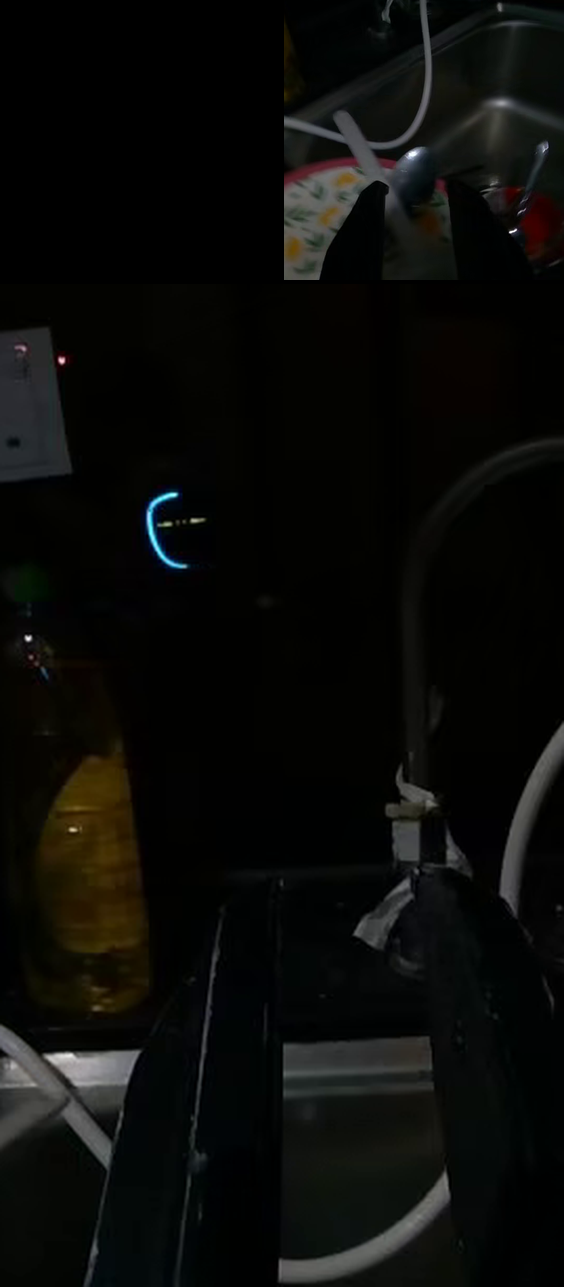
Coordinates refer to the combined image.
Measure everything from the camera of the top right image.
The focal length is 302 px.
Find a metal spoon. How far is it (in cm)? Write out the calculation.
Position in the image: (411, 173)
Endpoints: (404, 155), (428, 200)
Span in the image = sqrt((428 - 404)**2 + (200 - 155)**2) = 51 px
Real span ~ 4.2 cm
Distance from the camera = focal length * real span / span in the image = 302 * 4.2 / 51 = 24.9 cm
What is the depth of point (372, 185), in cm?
10.8
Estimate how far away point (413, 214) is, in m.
0.225
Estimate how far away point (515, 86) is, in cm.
61.8
